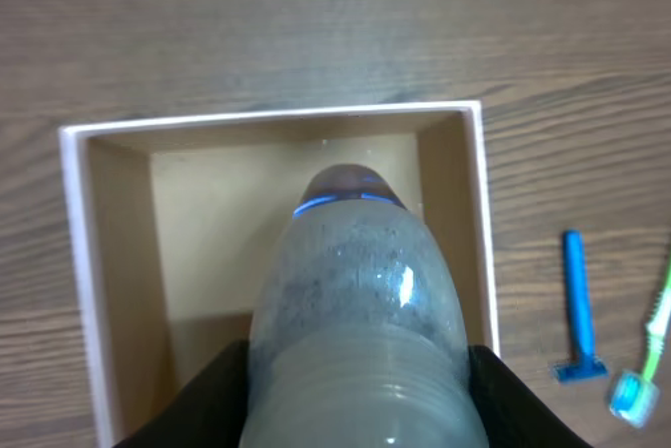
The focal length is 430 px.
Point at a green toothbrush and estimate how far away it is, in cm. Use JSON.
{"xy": [637, 392], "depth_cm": 33.5}
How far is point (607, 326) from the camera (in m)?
0.341
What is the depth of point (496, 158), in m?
0.321
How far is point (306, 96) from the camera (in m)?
0.296
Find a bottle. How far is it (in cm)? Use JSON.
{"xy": [359, 370], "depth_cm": 7.1}
